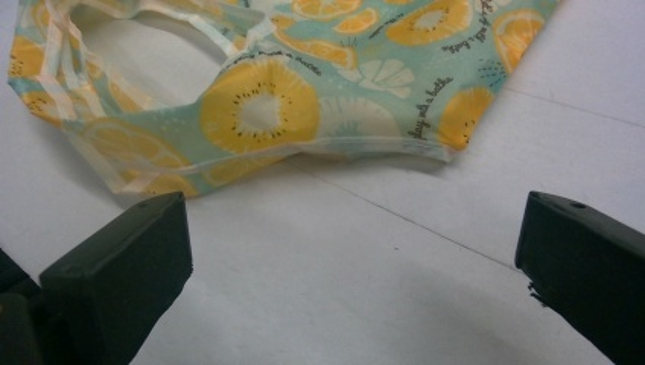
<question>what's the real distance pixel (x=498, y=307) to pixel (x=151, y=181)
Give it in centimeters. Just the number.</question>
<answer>15.7</answer>
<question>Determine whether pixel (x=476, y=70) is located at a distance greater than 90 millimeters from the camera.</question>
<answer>Yes</answer>
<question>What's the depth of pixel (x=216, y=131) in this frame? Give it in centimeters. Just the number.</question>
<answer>13.0</answer>
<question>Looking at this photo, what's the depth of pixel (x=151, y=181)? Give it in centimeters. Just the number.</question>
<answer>15.6</answer>
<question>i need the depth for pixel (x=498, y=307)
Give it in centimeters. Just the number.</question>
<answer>12.1</answer>
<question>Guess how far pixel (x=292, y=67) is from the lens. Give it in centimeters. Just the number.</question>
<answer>13.9</answer>
